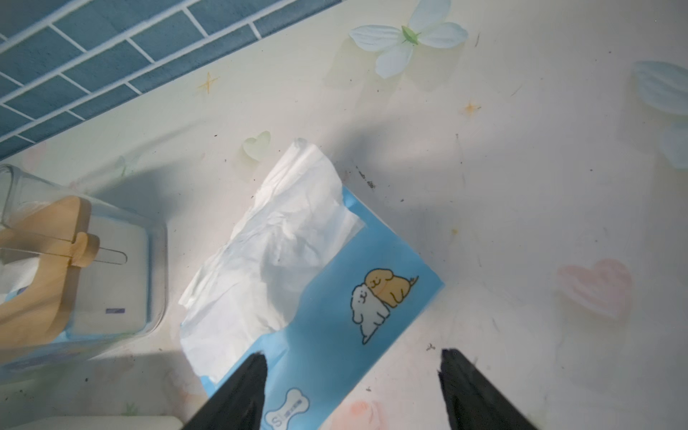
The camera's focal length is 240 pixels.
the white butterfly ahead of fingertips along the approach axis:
24.7 cm
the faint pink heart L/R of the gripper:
right
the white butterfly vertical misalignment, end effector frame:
up: 13.9 cm
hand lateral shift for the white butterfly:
right: 6.1 cm
